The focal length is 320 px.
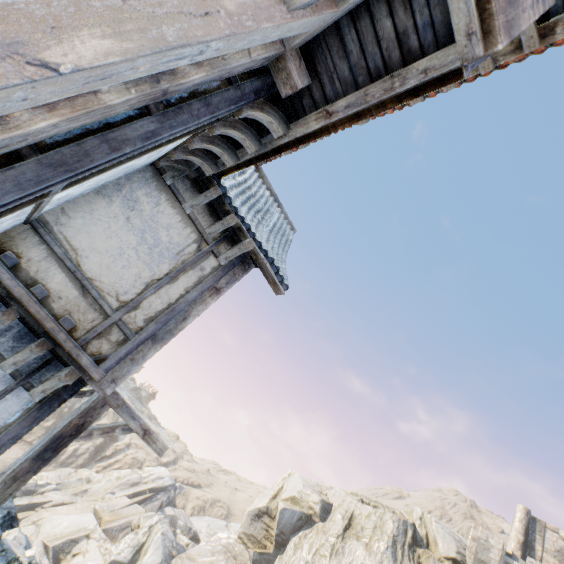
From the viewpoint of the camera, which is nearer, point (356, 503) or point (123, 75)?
point (123, 75)

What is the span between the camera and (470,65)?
2.39 metres

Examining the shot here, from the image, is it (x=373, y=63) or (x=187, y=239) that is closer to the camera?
(x=373, y=63)

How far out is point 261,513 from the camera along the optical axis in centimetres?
3360

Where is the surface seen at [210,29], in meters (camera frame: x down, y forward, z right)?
(-1.33, 1.63, -0.38)

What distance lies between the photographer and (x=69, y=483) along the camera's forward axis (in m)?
35.7

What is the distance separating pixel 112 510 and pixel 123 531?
9.71 ft

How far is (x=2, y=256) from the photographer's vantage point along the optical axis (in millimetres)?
3658

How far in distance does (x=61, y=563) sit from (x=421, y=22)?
127 feet

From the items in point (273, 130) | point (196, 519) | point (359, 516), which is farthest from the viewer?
point (196, 519)

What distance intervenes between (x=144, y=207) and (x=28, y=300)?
1847mm

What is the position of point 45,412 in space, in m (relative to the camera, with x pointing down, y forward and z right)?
(1.70, 4.35, -3.11)

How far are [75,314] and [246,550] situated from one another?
123 feet

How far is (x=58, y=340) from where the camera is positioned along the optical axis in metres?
3.96

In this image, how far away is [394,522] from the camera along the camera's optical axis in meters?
27.3

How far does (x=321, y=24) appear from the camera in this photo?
247 cm

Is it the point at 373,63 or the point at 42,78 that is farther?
the point at 373,63

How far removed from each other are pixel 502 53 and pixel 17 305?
701 cm

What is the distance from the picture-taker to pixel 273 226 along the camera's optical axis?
757 centimetres

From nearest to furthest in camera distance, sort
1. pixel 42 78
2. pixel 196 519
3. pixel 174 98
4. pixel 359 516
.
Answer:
pixel 42 78 → pixel 174 98 → pixel 359 516 → pixel 196 519

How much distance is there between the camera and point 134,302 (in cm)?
453

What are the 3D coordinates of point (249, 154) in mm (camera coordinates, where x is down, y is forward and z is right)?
(-1673, 4105, -422)

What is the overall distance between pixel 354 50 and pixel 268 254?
11.5 feet
